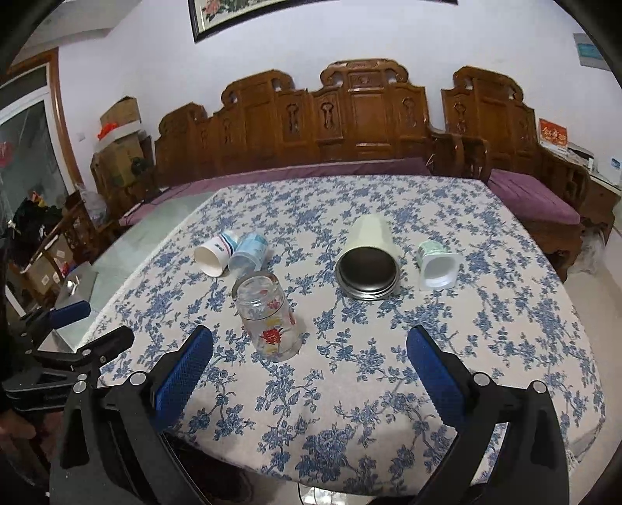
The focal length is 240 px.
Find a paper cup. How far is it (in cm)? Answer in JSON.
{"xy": [212, 256], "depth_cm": 41.9}
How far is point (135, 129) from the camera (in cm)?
143.5
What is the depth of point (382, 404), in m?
0.218
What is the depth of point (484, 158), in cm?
65.8
